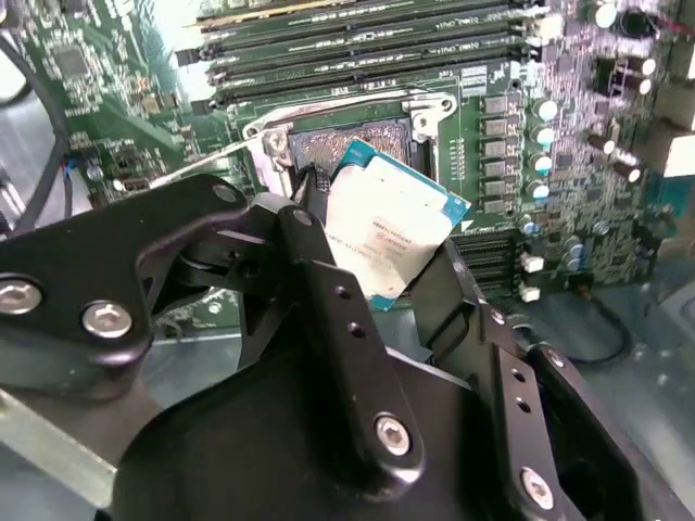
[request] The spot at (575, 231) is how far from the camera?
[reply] approximately 238 mm
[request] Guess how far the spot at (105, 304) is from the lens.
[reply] approximately 65 mm
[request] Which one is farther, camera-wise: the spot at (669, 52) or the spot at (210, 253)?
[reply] the spot at (669, 52)
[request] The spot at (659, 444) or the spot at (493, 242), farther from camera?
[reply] the spot at (493, 242)
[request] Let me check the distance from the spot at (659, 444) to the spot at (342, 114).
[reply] approximately 196 mm
